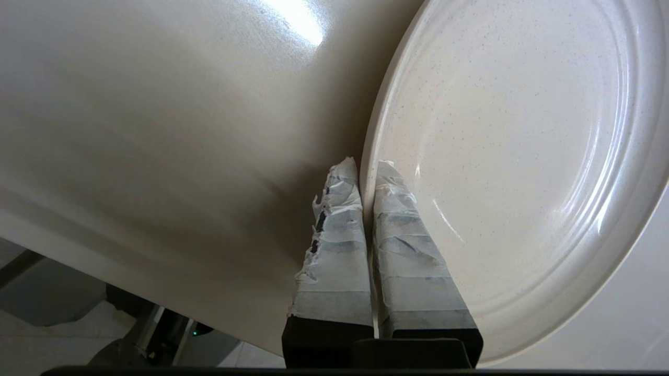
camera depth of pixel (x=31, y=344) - 92 cm
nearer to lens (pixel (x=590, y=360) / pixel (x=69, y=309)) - pixel (x=590, y=360)
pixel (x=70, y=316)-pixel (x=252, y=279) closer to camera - pixel (x=252, y=279)
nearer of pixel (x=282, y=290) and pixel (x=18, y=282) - pixel (x=282, y=290)
